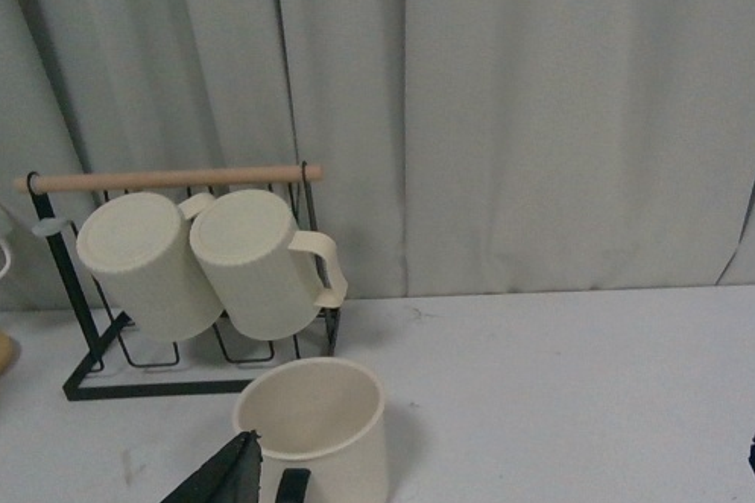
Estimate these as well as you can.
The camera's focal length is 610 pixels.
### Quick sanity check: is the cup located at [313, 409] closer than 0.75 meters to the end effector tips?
yes

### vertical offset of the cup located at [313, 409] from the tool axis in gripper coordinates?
0.220 meters down

